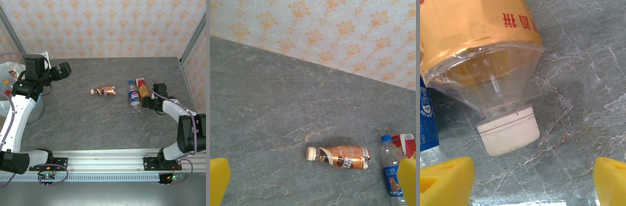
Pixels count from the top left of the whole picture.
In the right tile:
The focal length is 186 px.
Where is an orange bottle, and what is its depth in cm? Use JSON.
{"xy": [469, 26], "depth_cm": 7.0}
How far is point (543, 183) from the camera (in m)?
0.128
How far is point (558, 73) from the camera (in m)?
0.128
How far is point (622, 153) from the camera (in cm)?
12.0
